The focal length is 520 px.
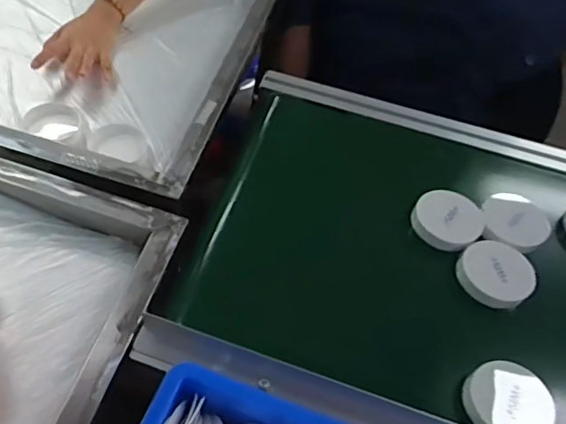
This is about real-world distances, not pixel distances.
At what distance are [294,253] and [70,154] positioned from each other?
53.1 cm

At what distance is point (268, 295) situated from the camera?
113.6 cm

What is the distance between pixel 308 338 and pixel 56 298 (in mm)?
680

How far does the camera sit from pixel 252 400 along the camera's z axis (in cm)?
46.7

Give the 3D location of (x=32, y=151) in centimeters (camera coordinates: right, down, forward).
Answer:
(-31.9, -7.8, 63.3)

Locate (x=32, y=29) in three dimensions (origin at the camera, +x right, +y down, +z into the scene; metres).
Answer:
(-0.408, -0.296, 0.826)

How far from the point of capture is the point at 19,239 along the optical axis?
0.581m

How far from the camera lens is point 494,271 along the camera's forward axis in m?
0.617

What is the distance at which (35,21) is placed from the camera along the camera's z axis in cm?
83.9

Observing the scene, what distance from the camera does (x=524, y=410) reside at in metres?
0.509

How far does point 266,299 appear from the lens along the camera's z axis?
1.146m

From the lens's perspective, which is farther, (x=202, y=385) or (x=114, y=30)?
(x=114, y=30)

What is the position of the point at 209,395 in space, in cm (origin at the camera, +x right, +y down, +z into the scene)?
(-6.9, 17.2, 46.7)

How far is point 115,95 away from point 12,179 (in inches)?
8.77

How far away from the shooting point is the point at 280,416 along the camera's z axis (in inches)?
18.29

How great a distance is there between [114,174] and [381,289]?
21.70 inches

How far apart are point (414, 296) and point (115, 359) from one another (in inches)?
23.47

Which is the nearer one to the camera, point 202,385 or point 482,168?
point 202,385

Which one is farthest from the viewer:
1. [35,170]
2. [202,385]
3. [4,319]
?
[35,170]

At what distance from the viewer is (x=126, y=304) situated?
0.512 meters

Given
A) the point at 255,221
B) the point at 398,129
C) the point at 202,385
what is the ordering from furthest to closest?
the point at 255,221, the point at 398,129, the point at 202,385

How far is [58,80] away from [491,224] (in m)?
0.628

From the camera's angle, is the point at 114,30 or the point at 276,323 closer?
the point at 114,30
